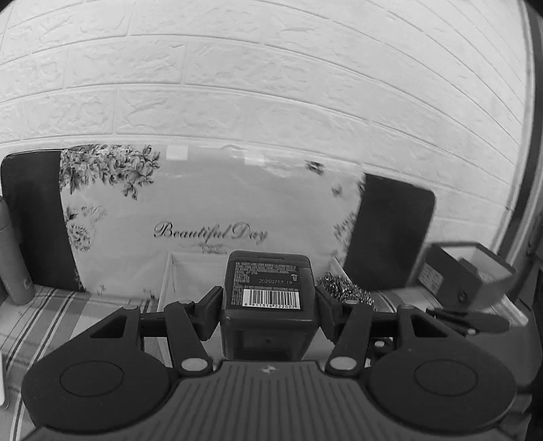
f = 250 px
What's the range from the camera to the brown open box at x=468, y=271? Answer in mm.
397
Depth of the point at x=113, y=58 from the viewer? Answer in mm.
244
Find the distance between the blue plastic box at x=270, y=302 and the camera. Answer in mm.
124
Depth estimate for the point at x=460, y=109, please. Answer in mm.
389
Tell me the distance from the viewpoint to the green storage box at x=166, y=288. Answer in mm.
306
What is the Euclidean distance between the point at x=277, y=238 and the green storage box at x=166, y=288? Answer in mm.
184
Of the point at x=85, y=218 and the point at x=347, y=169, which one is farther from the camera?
point at x=347, y=169
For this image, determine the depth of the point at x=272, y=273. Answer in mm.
141
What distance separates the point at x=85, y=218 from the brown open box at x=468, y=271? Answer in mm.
705
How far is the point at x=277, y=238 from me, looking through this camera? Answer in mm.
395
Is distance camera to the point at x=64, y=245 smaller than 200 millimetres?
Nope
